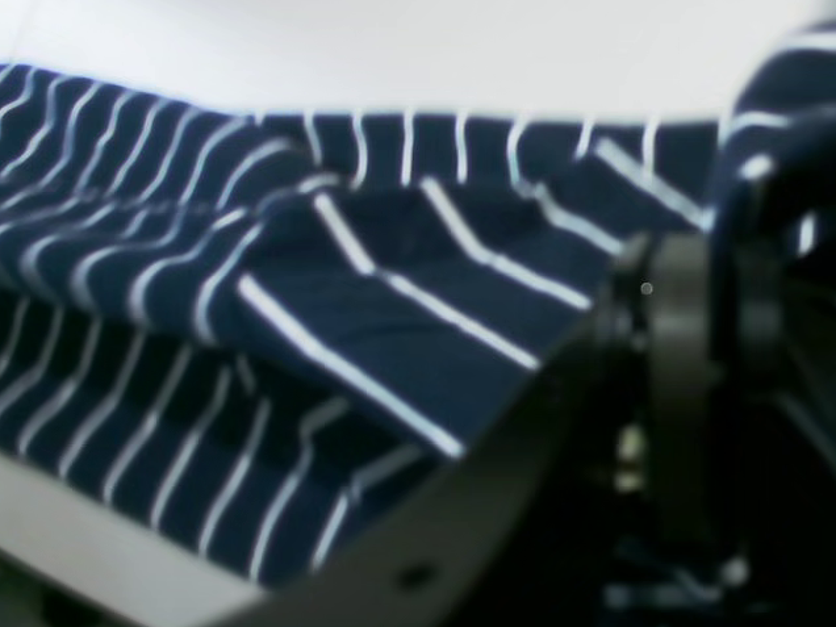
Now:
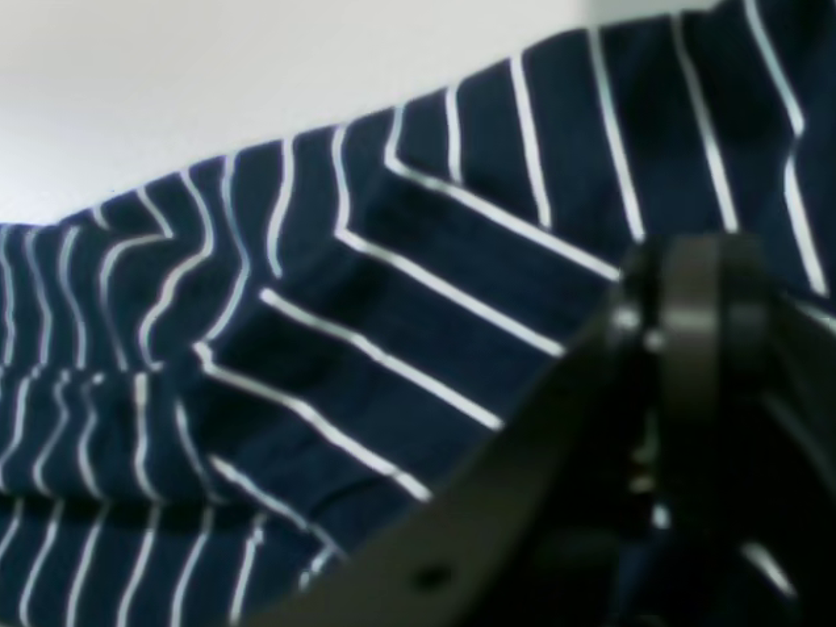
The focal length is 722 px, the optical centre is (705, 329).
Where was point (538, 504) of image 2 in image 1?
on the gripper
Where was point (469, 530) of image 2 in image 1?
on the gripper
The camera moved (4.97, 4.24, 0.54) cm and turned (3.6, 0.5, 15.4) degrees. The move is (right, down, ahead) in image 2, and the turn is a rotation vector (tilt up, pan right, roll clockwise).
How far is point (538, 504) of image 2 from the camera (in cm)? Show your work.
Match in image 1: it moves with the camera, so can't triangulate
Estimated depth ~ 6.8 cm
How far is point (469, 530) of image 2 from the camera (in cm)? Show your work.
Match in image 1: it moves with the camera, so can't triangulate
Estimated depth ~ 6.4 cm
